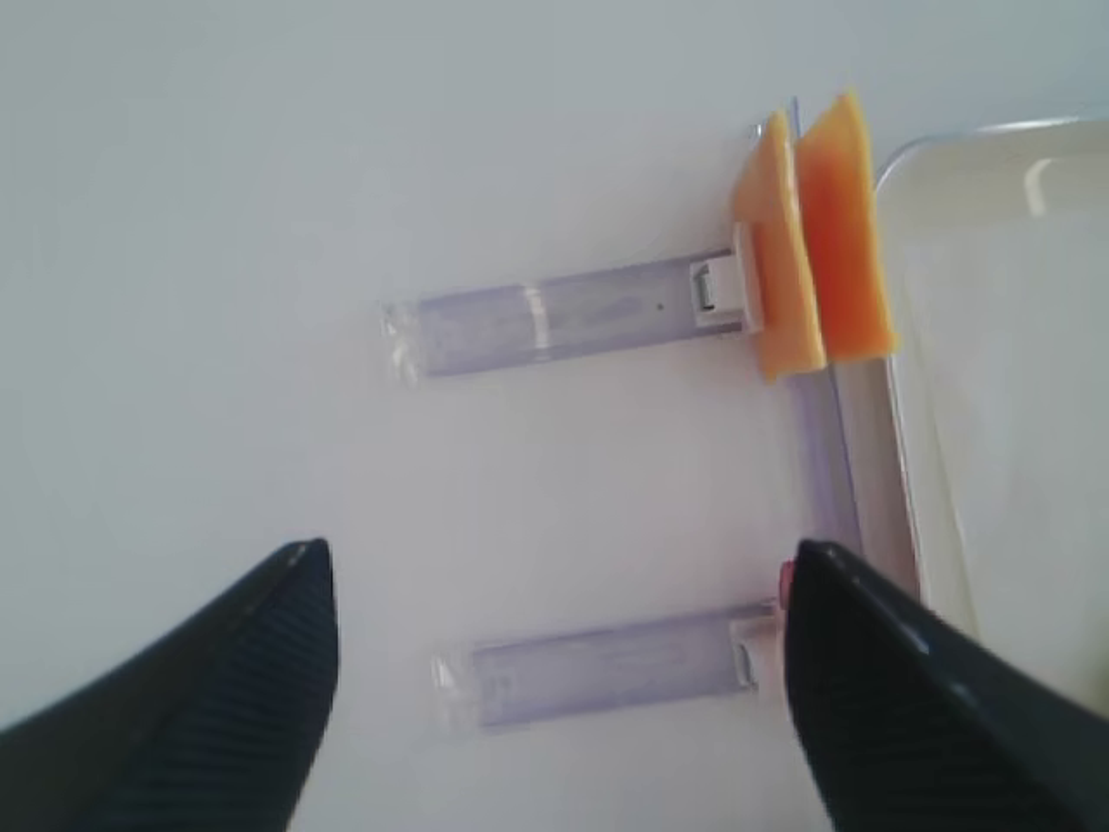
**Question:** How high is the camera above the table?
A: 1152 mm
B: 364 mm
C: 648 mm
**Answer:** B

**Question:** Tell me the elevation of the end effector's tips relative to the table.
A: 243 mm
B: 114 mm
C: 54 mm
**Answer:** A

